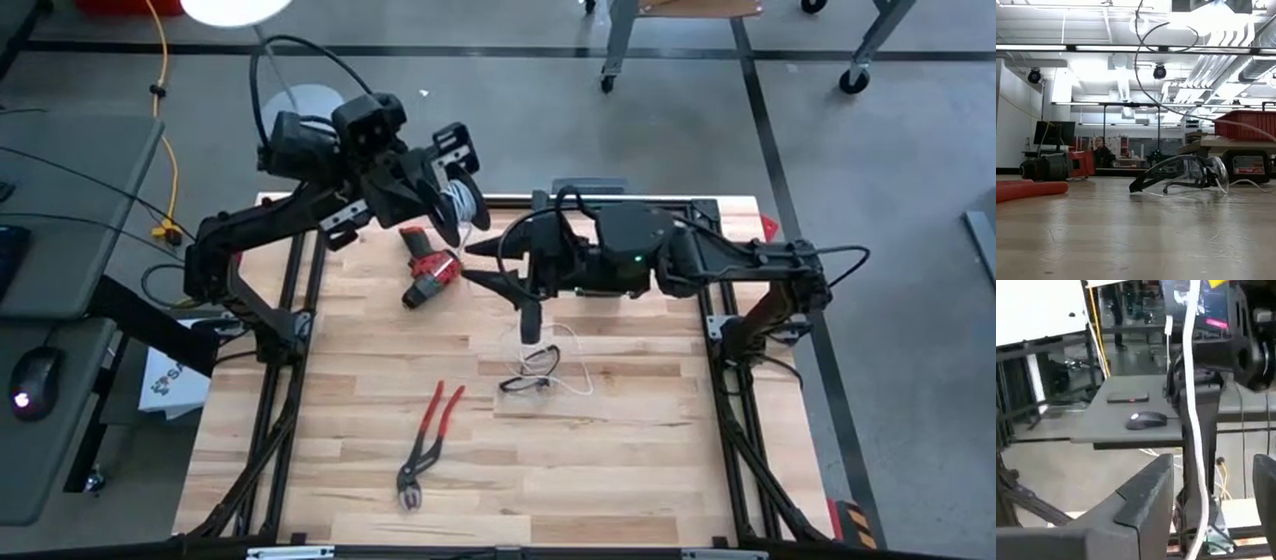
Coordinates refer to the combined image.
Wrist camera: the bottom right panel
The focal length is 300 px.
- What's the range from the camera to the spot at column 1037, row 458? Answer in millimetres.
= 2663
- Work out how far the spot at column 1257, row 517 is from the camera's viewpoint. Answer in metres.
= 0.717
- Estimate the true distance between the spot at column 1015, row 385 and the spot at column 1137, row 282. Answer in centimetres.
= 172.6
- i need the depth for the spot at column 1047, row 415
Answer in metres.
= 3.497
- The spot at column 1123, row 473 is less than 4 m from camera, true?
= Yes.
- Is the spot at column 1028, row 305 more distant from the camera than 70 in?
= Yes.
